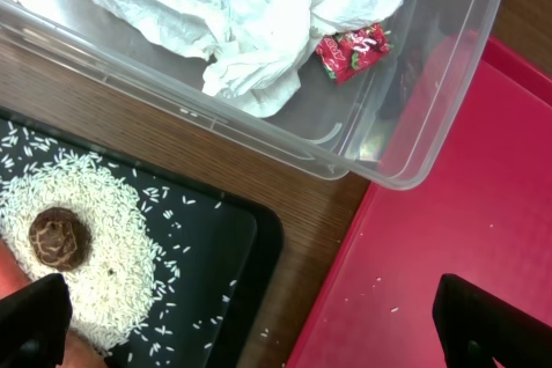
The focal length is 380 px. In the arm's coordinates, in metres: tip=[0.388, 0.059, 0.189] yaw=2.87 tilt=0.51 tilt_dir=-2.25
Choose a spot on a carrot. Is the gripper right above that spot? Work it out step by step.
Carrot: at (1, 273)
Going straight down, the gripper lands at: (198, 205)
Offset right in the image ≈ -0.130 m
Offset up in the image ≈ -0.040 m
Image right, in the arm's axes = (cos(yaw), sin(yaw)) = (cos(2.87), sin(2.87)) = (-0.963, 0.268)
Image up, in the arm's axes = (-sin(yaw), cos(yaw)) = (-0.268, -0.963)
Move = offset right × image right + offset up × image up = -0.130 × (-0.963, 0.268) + (-0.040) × (-0.268, -0.963) = (0.136, 0.004) m
Target = tip + move = (0.388, 0.059) + (0.136, 0.004) = (0.524, 0.063) m
Length of the move = √(0.136² + 0.004²) = 0.136 m
Lined up (within 0.02 m)? 0.136 ≥ 0.02, so no
